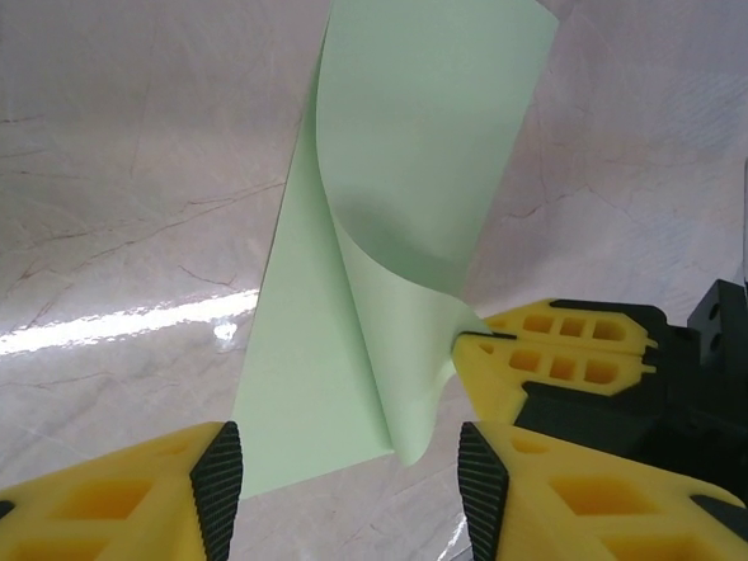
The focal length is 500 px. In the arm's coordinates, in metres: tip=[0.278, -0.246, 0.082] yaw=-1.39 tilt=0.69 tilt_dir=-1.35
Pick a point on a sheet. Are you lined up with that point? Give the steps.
Sheet: pixel (377, 206)
Spot straight below the gripper: (199, 311)
Gap right in the picture ≈ 0.064 m
Gap up in the picture ≈ 0.018 m
Picture right, in the arm's axes = (cos(yaw), sin(yaw)) = (cos(-1.39), sin(-1.39)) = (0.180, -0.984)
Picture up, in the arm's axes = (-sin(yaw), cos(yaw)) = (0.984, 0.180)
Move = gap right × picture right + gap up × picture up = 0.064 × (0.180, -0.984) + 0.018 × (0.984, 0.180) = (0.029, -0.060) m
Target = tip + move = (0.278, -0.246) + (0.029, -0.060) = (0.307, -0.306) m
Distance to move = √(0.029² + (-0.060)²) = 0.067 m
Lined up (within 0.02 m)? 0.067 ≥ 0.02, so no
